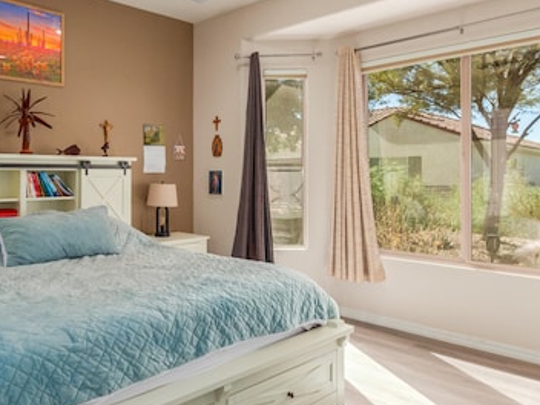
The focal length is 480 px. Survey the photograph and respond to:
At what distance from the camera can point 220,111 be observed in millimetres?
4685

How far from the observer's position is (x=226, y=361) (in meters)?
2.14

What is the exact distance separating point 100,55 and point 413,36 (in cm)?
260

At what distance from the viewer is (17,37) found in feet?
11.0

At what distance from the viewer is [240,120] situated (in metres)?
4.55

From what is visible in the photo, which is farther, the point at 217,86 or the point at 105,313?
the point at 217,86

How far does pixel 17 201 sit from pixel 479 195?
11.4 ft

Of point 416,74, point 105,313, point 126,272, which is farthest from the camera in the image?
point 416,74

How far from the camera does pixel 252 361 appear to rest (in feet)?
7.19

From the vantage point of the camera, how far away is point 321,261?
4.59 meters

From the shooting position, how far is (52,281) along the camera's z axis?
2.33 meters

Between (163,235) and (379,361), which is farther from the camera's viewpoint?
(163,235)

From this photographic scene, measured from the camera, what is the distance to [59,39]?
11.9 ft

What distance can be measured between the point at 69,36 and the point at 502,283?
12.5ft

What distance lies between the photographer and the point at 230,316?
7.04 feet

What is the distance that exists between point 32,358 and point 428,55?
145 inches

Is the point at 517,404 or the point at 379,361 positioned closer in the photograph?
the point at 517,404

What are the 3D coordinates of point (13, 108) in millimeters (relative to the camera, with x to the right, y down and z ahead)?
(-1966, -721, 3391)

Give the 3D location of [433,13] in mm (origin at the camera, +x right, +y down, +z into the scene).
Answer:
(1238, -1482, 3953)

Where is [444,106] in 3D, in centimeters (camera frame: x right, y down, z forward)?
(136, -78, 413)

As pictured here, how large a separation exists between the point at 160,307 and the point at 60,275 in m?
0.85

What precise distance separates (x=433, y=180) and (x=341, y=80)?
3.68 ft

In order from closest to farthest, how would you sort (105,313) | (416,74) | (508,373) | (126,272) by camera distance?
(105,313) < (126,272) < (508,373) < (416,74)
